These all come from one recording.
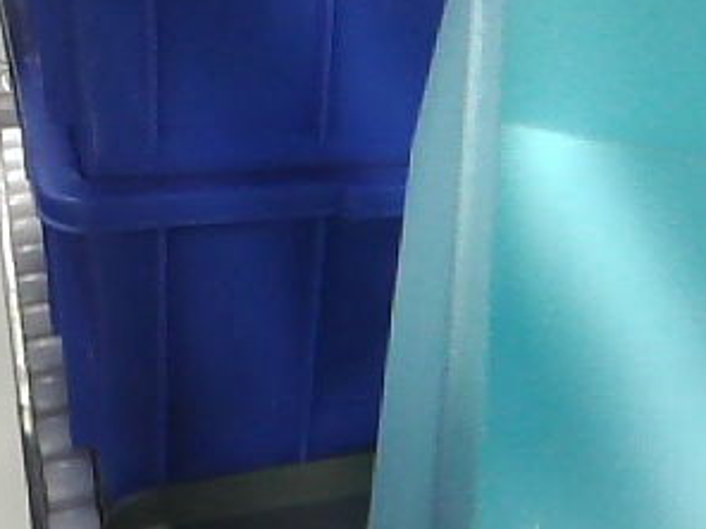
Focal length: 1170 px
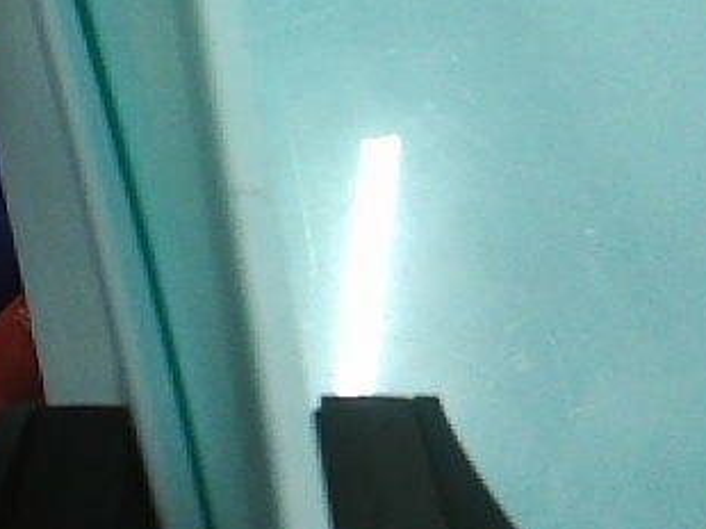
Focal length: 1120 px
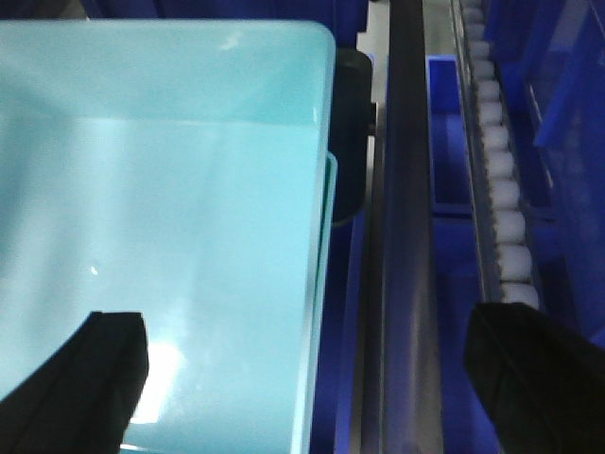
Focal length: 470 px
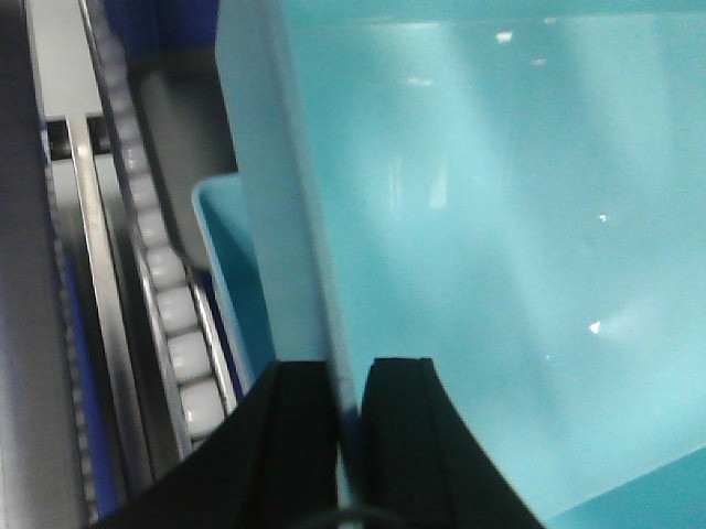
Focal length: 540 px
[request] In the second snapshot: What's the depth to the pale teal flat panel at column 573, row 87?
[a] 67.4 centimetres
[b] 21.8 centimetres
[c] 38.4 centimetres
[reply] b
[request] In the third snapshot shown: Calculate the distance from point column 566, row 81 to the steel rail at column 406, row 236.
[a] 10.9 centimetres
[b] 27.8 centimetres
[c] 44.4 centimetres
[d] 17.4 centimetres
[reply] d
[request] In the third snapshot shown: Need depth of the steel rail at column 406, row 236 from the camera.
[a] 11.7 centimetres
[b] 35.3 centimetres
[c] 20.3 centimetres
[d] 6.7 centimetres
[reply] b
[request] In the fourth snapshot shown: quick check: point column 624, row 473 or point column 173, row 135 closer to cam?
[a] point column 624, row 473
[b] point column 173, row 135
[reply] a
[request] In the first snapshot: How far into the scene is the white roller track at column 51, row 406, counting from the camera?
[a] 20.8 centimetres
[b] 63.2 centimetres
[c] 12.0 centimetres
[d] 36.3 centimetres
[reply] b
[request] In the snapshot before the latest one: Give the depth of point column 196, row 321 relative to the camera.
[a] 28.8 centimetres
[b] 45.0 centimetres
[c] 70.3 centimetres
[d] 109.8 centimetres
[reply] a
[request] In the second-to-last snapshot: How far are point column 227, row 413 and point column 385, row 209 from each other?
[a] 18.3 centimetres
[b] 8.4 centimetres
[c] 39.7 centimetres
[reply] a
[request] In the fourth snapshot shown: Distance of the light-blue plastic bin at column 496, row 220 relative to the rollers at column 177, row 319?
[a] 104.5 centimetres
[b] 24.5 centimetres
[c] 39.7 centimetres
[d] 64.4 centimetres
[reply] b
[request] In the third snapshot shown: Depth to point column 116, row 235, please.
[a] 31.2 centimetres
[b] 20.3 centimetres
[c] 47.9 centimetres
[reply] a
